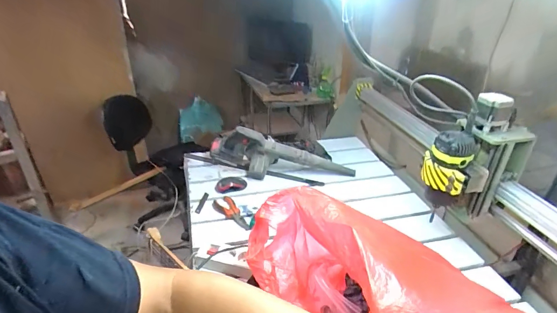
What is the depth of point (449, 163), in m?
0.71
